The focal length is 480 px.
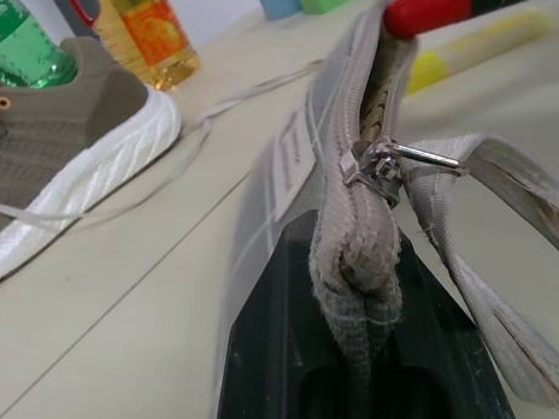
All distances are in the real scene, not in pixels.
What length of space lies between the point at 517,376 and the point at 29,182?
1.082 ft

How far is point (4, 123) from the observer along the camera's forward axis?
1.051ft

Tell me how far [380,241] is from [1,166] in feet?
1.08

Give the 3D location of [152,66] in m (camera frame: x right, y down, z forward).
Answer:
(-0.147, -0.166, 0.548)

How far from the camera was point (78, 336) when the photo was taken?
0.764ft

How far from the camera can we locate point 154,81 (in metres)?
0.56

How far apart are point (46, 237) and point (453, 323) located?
323mm

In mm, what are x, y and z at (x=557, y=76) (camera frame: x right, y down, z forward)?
(143, -69, 237)

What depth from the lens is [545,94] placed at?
0.23m

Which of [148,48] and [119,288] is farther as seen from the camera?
[148,48]

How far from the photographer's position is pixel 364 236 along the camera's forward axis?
60 millimetres

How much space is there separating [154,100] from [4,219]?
14.4cm

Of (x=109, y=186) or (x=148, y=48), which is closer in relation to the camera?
(x=109, y=186)

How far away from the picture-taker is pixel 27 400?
211 mm

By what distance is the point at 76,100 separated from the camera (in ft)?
1.13

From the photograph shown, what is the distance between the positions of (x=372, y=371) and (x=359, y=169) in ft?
0.09

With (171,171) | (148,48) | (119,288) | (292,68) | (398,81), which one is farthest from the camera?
(148,48)

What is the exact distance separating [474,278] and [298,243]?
0.091ft

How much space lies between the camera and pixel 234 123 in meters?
0.39

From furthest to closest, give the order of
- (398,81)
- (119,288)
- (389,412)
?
(119,288), (398,81), (389,412)

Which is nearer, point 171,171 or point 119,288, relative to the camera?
point 119,288

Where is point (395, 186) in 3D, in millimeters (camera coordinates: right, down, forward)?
(17, -3, 68)

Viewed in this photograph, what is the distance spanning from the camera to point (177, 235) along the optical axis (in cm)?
27.3
